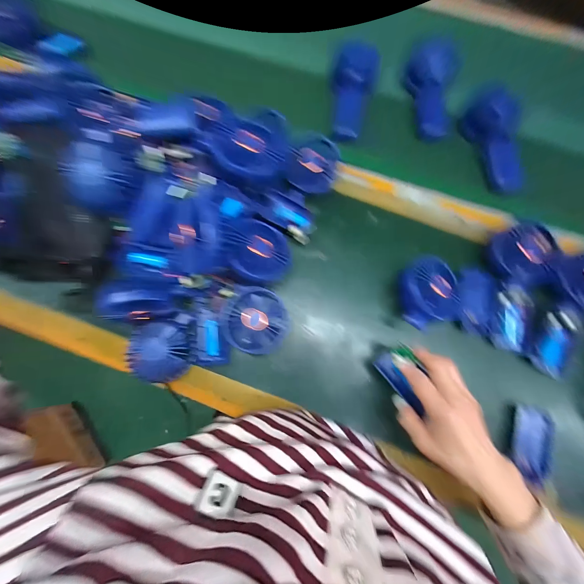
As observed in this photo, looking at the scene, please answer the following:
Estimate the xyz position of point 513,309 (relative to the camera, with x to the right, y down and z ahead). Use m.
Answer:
(0.317, 0.025, 0.363)

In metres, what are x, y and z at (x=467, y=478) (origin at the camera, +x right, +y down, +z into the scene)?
(0.170, 0.181, 0.245)

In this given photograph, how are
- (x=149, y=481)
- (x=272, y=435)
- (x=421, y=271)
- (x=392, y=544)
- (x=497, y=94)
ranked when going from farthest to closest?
1. (x=497, y=94)
2. (x=421, y=271)
3. (x=272, y=435)
4. (x=392, y=544)
5. (x=149, y=481)

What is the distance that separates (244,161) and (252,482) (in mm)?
356

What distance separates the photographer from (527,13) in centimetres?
76.9

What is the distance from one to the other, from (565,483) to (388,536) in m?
0.40

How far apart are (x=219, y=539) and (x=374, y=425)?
270mm

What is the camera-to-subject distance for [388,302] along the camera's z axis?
1.226ft

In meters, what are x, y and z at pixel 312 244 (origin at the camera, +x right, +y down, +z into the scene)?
(0.033, -0.076, 0.407)

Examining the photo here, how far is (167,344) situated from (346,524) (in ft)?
0.90

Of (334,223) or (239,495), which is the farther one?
(334,223)

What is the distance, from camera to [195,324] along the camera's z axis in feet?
1.18

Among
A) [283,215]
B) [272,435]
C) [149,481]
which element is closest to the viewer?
[149,481]

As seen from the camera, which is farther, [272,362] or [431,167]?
[431,167]

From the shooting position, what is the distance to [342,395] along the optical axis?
373 millimetres

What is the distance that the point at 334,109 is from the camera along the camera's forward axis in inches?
18.04

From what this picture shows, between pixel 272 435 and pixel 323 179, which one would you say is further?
pixel 323 179

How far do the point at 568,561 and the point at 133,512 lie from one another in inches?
13.92

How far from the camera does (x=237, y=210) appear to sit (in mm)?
334

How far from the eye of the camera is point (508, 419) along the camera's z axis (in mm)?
358

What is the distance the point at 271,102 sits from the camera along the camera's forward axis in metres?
0.61

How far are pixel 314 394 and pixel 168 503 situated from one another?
25.5cm

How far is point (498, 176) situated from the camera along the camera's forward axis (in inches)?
17.20
